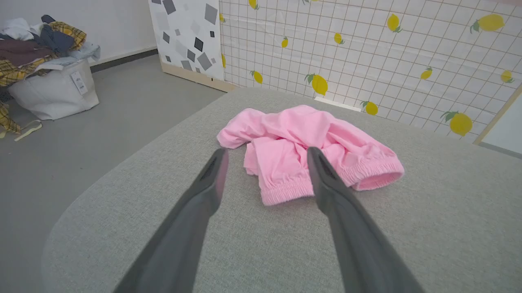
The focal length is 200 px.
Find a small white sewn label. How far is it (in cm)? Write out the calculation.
Pixel: (76, 77)
Edge pixels: (74, 72), (84, 93)
Size in pixels = √((84 - 74)² + (93 - 72)²) = 23 px
Physical size ≈ 10.1 cm
Depth = focal length × physical size / size in pixels = 200 × 10.1 / 23 = 87.8 cm
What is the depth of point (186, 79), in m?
1.293
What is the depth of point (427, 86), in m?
0.699
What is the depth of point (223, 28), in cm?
96.4
